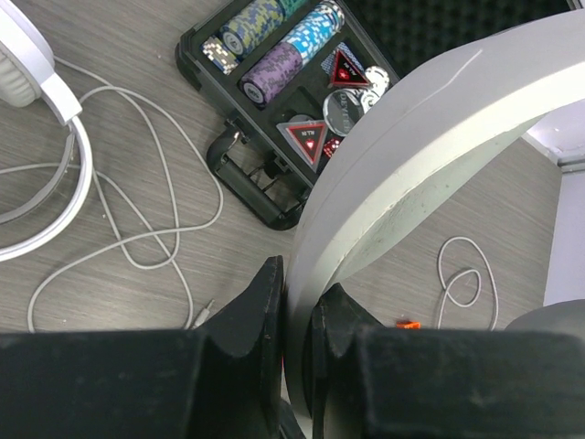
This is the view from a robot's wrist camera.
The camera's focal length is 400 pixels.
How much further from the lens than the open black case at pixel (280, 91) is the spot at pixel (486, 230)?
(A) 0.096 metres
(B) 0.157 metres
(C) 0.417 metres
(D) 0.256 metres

D

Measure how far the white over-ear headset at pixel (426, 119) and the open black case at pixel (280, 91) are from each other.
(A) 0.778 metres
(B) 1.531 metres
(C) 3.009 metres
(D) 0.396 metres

D

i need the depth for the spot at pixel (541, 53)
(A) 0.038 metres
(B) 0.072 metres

B

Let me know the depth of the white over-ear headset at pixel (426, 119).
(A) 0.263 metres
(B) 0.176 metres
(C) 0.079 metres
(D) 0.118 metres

C

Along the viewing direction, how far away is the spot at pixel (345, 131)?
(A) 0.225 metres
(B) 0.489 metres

B

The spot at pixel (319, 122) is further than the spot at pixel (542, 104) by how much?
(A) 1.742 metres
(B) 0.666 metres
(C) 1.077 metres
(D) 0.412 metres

D

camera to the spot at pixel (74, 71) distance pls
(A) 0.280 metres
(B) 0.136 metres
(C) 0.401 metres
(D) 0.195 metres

C

